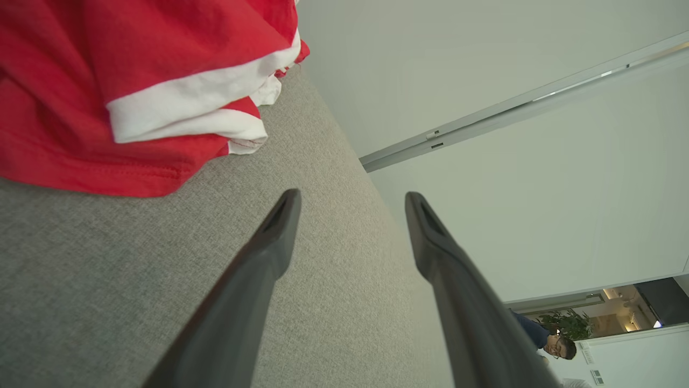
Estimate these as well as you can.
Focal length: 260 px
**Range to the point at column 290, row 180? Roughly is fine.**
About 24 centimetres.

**Can you see whether the point at column 599, row 284 or the point at column 323, row 230 is farther from the camera?**
The point at column 599, row 284.

**Which one is less deep in the scene, the point at column 365, row 41 or the point at column 258, row 134?**
The point at column 258, row 134.

